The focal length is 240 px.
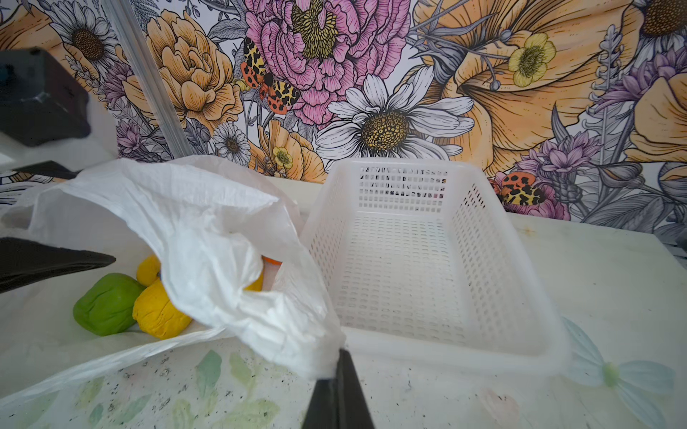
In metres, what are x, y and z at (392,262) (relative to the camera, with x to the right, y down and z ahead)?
(0.093, 0.056, 0.404)

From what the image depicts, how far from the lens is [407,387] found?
0.273 m

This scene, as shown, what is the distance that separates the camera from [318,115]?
0.558 metres

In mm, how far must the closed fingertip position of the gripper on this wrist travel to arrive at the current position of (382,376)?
227

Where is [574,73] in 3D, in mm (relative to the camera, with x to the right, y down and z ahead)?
(365, -222, 370)

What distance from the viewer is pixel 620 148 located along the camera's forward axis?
40.0 cm

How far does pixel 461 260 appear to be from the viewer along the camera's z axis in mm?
385

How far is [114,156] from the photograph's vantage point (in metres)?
0.147

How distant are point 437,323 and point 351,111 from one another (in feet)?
1.387

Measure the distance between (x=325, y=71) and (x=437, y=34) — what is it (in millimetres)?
214

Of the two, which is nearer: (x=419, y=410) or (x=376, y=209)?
(x=419, y=410)

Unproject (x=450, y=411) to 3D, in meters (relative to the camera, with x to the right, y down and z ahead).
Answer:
(0.121, 0.182, 0.255)

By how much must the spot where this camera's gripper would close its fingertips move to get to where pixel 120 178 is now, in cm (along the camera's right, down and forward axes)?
(-11.0, -7.4, 2.9)

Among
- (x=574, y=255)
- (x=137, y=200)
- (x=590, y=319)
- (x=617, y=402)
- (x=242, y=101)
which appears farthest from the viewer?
(x=242, y=101)

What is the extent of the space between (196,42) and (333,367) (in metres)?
0.738

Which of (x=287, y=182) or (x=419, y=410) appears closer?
(x=419, y=410)

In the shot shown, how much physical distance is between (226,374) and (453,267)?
1.160 ft

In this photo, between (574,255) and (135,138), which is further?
(135,138)

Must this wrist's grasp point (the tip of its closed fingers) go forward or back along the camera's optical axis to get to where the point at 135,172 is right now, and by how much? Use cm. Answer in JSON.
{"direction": "forward", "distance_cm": 3.2}

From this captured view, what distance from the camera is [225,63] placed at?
570mm

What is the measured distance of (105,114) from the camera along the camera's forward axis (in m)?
0.144

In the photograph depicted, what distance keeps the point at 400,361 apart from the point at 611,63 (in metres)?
0.499

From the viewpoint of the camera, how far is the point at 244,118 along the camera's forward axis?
2.094ft

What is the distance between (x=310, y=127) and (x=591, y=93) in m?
0.506

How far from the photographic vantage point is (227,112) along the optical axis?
64.9 centimetres

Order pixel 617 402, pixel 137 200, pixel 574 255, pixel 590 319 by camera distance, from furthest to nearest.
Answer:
pixel 574 255 → pixel 590 319 → pixel 617 402 → pixel 137 200

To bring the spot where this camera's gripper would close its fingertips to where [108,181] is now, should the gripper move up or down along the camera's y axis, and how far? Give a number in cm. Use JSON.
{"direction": "up", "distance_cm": 7.3}
